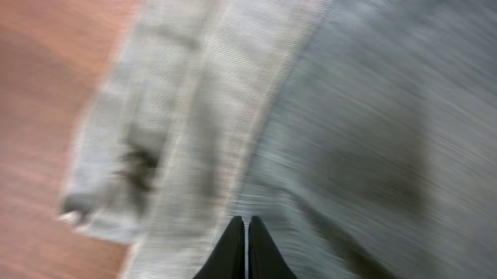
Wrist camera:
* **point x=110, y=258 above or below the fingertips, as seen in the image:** below
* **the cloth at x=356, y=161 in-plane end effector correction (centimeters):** right: 5.7; up: 0.4
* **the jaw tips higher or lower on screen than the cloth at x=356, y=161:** lower
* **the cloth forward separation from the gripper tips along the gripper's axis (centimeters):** 4.3
